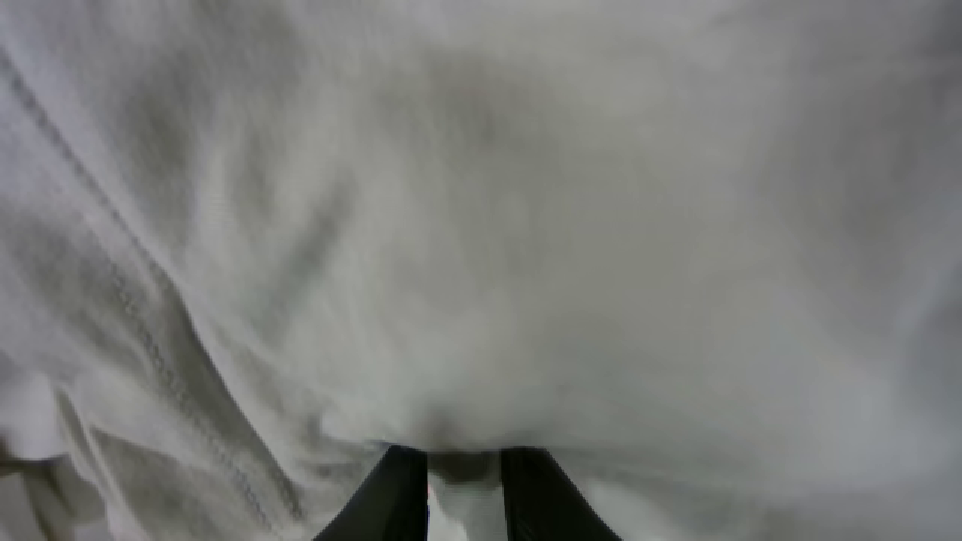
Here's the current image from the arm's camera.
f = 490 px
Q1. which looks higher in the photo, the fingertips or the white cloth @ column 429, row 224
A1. The white cloth @ column 429, row 224

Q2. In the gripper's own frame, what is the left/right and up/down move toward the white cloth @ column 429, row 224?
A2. 0.008 metres to the left, 0.042 metres up

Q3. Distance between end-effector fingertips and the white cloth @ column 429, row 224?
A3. Approx. 0.044 metres

